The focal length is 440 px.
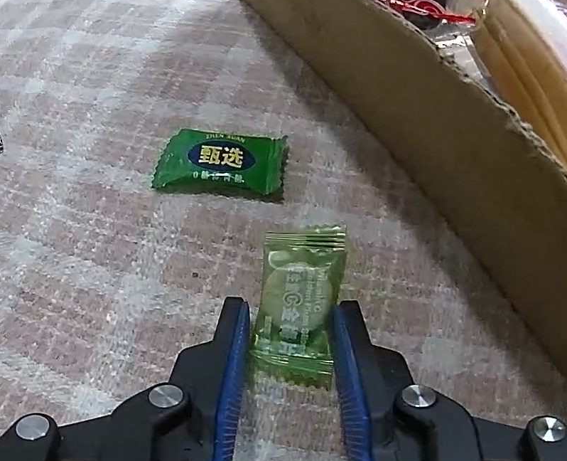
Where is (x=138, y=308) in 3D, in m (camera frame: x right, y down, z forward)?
(-0.045, 0.024, 0.129)

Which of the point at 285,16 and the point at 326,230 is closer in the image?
the point at 326,230

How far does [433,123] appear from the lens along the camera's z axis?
0.116m

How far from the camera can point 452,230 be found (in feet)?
0.465

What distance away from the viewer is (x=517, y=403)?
0.371 ft

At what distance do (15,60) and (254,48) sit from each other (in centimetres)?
12.9

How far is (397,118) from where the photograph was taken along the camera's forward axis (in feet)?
0.441

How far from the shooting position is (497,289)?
13.1cm

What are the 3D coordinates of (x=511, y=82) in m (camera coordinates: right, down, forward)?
(0.079, -0.050, 0.131)

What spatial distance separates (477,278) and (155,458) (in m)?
0.111

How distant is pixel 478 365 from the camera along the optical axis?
0.120 m

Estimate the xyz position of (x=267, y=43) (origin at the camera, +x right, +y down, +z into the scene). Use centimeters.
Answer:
(-0.7, -8.6, 18.8)

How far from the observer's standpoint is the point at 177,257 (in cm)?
13.7

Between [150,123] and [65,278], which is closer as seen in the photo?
[65,278]

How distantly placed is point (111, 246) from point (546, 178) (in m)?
0.129

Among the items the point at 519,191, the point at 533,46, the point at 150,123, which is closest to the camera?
the point at 519,191

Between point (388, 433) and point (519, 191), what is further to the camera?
point (519, 191)

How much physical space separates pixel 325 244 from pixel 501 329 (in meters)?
0.064

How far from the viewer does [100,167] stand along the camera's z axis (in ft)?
0.505

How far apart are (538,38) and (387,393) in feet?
0.392

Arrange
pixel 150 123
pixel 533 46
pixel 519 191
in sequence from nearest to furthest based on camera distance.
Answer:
pixel 519 191 < pixel 533 46 < pixel 150 123

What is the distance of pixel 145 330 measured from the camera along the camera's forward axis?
0.125 meters

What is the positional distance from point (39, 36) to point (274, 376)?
0.693 feet
